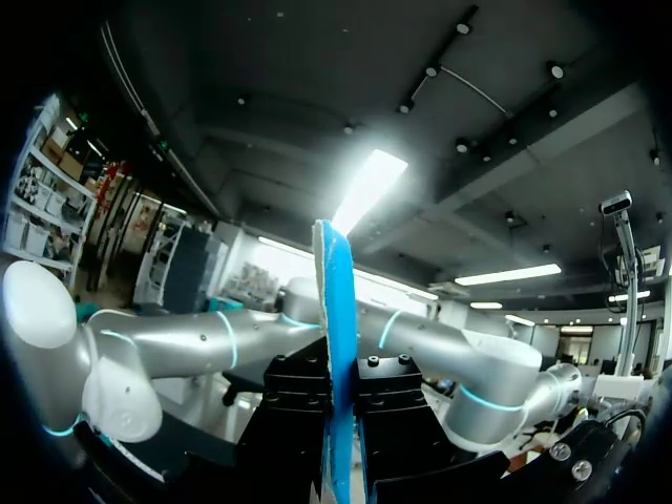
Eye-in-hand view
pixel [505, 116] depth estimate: 128.7 centimeters.
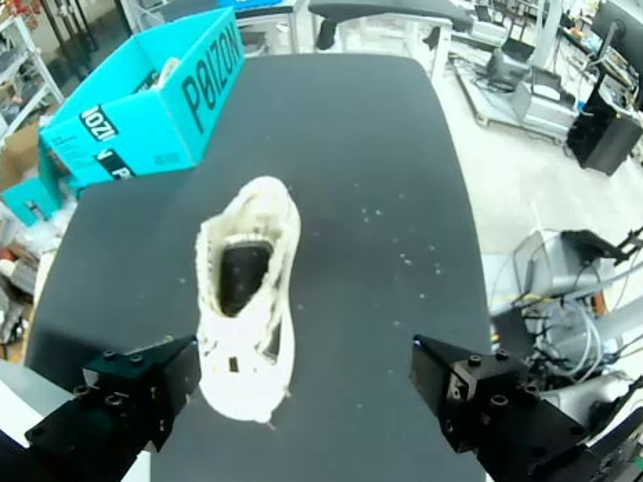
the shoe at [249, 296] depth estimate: 25.3 centimeters.
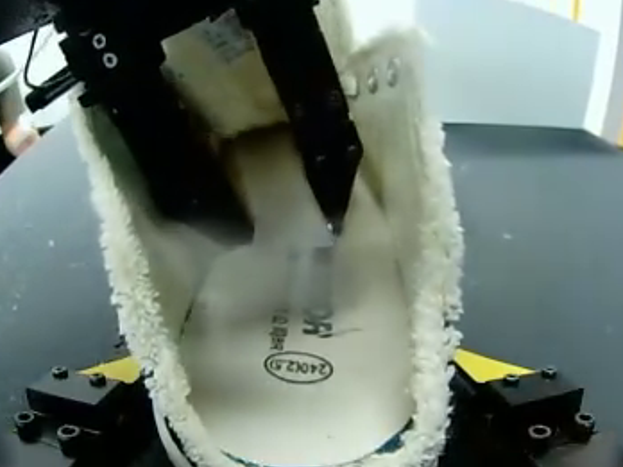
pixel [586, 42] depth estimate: 32.6 centimeters.
